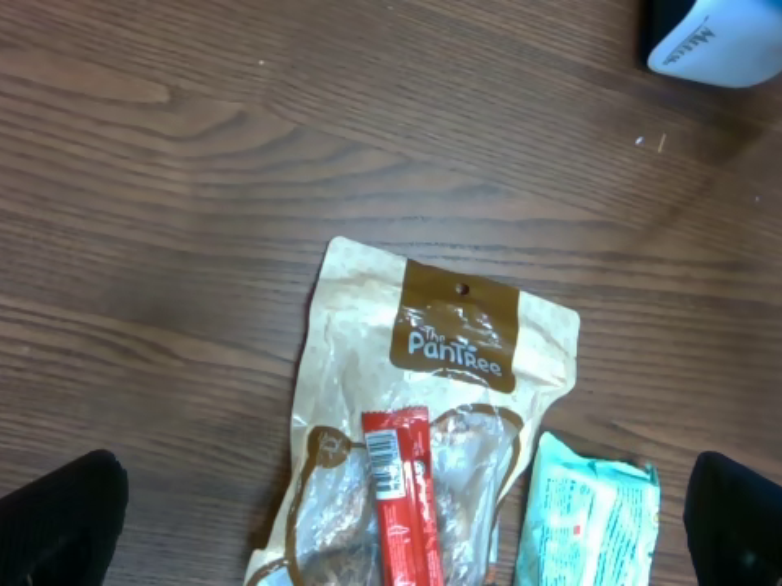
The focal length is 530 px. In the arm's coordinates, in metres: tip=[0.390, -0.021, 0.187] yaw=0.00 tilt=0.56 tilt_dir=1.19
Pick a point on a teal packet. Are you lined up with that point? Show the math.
Teal packet: pixel (595, 497)
Spot straight below the gripper: (317, 382)
Gap right in the image ≈ 0.150 m
Gap up in the image ≈ -0.063 m
Image right, in the arm's axes = (cos(yaw), sin(yaw)) = (cos(0.00), sin(0.00)) = (1.000, 0.000)
Image up, in the arm's axes = (-sin(yaw), cos(yaw)) = (0.000, 1.000)
Move = gap right × image right + gap up × image up = 0.150 × (1.000, 0.000) + (-0.063) × (0.000, 1.000) = (0.150, -0.063) m
Target = tip + move = (0.390, -0.021) + (0.150, -0.063) = (0.540, -0.084) m
Length of the move = √(0.150² + (-0.063)²) = 0.163 m
Lined up (within 0.02 m)? 0.163 ≥ 0.02, so no
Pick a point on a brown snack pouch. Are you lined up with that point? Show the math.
Brown snack pouch: pixel (432, 339)
Spot straight below the gripper: (317, 382)
Gap right in the image ≈ 0.057 m
Gap up in the image ≈ 0.022 m
Image right, in the arm's axes = (cos(yaw), sin(yaw)) = (cos(0.00), sin(0.00)) = (1.000, 0.000)
Image up, in the arm's axes = (-sin(yaw), cos(yaw)) = (0.000, 1.000)
Move = gap right × image right + gap up × image up = 0.057 × (1.000, 0.000) + 0.022 × (0.000, 1.000) = (0.057, 0.022) m
Target = tip + move = (0.390, -0.021) + (0.057, 0.022) = (0.447, 0.001) m
Length of the move = √(0.057² + 0.022²) = 0.061 m
Lined up (within 0.02 m)? 0.061 ≥ 0.02, so no
